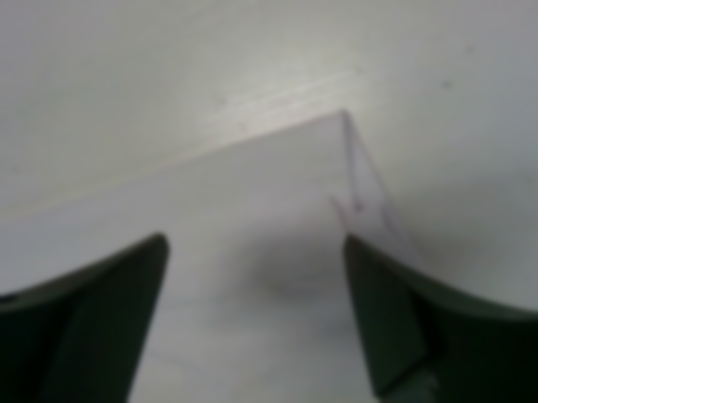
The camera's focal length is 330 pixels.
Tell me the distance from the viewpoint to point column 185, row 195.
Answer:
24 centimetres
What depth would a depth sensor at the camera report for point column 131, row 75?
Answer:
23 centimetres
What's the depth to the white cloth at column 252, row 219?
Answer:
23 centimetres
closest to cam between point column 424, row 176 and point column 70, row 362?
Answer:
point column 70, row 362
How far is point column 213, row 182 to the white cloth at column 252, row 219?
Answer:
4 centimetres
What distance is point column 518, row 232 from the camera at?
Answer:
20 centimetres
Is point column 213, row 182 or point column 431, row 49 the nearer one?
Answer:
point column 431, row 49
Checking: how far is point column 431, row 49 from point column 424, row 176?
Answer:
7 centimetres
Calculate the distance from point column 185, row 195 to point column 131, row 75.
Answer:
9 centimetres
